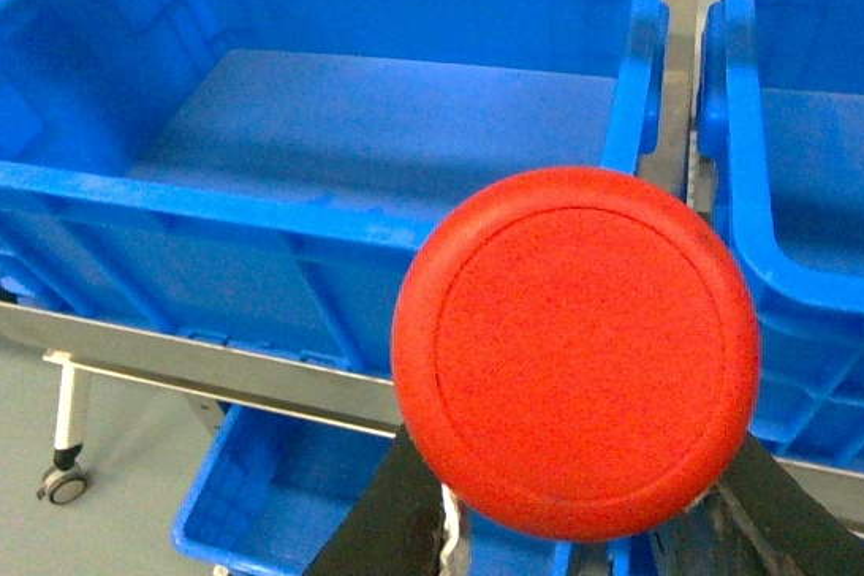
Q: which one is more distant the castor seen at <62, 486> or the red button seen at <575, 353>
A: castor
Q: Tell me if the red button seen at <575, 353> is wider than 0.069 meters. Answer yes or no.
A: no
